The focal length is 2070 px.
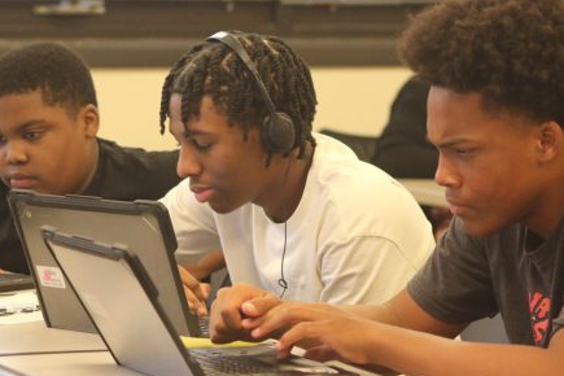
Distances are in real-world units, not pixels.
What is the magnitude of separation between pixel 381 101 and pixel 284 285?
3.59 m

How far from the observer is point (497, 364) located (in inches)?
98.0

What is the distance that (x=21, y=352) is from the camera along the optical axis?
2879mm

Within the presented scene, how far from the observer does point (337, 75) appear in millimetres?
7016

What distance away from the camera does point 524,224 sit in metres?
2.83

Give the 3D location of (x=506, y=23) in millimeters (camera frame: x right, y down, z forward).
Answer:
(288, -210, 2664)

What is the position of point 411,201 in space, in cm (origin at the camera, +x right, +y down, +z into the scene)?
(22, 2, 352)

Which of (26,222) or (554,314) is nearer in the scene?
(554,314)

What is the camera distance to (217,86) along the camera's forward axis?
3.43 m

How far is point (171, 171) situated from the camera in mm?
4686

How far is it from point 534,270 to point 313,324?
14.7 inches

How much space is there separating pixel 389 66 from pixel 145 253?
14.1 ft

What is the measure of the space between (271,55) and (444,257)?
2.07 ft

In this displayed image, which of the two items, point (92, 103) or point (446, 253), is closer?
point (446, 253)

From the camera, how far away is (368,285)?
333 cm

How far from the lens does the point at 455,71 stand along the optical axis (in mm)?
2679

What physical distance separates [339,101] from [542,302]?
423 centimetres

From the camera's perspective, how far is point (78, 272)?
2.67 metres

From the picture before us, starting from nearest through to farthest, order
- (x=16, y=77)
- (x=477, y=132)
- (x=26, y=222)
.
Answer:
1. (x=477, y=132)
2. (x=26, y=222)
3. (x=16, y=77)

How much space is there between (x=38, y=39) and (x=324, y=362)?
385 centimetres

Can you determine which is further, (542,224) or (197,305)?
(197,305)

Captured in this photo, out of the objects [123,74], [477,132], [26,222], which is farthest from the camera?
[123,74]

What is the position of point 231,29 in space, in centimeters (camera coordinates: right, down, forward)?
(-17, -53, 694)
